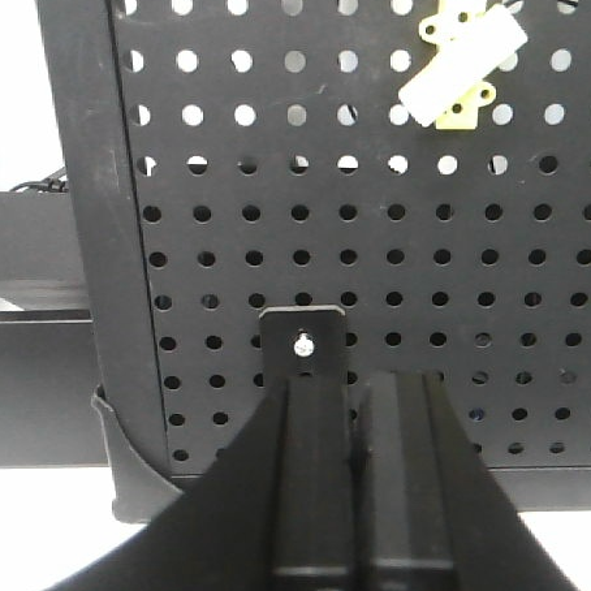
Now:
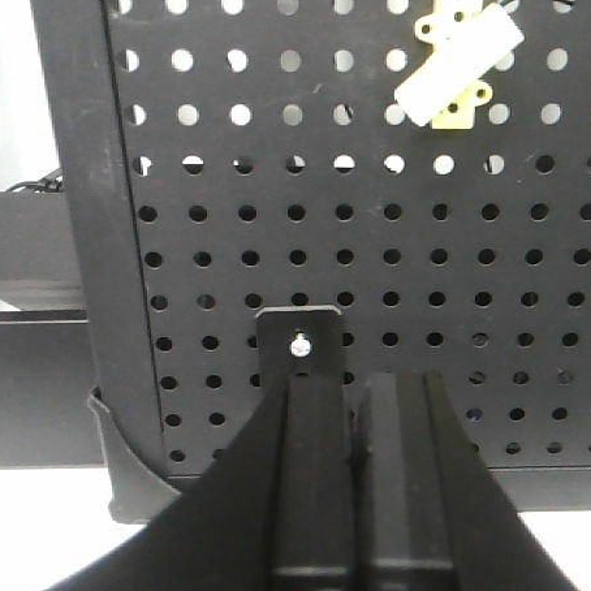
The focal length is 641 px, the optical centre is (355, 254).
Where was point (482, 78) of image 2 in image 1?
[486, 79]
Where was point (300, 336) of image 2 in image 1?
[303, 336]
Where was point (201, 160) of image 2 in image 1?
[205, 160]
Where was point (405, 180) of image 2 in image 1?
[408, 180]
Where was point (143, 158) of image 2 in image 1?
[148, 158]
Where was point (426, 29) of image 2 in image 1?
[430, 29]
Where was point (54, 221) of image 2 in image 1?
[57, 221]
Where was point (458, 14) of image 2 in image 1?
[463, 15]
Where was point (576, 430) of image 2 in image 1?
[578, 430]
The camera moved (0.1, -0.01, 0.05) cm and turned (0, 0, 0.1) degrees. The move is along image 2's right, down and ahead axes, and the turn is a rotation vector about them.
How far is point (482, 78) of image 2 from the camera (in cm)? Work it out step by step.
Match in image 1: (486, 79)
Lens distortion: small
Without the rotation = (486, 79) rotated by (0, 0, -0.1) degrees = (486, 79)
Shift in x = 486 - 482 = 4 px, too small to triangulate
Depth ≈ 19.2 cm
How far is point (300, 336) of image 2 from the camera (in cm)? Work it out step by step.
Match in image 1: (303, 336)
Lens distortion: small
Without the rotation = (303, 336) rotated by (0, 0, -0.1) degrees = (303, 336)
Shift in x = 303 - 300 = 3 px, too small to triangulate
Depth ≈ 22.1 cm
